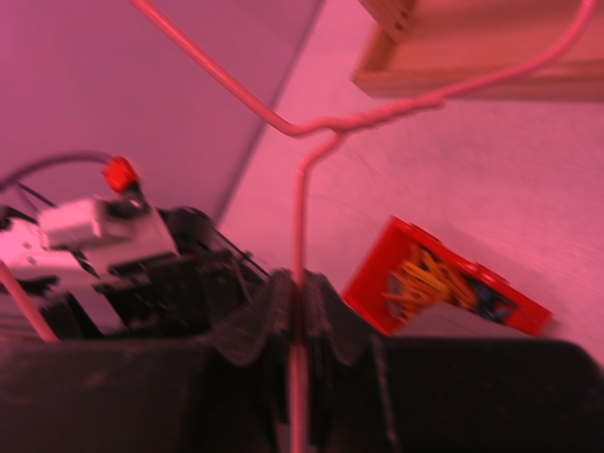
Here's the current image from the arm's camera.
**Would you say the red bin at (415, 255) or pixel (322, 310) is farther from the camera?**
red bin at (415, 255)

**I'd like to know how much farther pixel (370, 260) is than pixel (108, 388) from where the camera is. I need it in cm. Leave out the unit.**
41.6

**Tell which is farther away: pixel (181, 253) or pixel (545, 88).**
pixel (545, 88)

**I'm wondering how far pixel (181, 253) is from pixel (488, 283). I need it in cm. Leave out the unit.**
27.8

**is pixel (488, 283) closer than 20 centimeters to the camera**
no

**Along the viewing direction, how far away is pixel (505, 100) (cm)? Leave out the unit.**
46.5

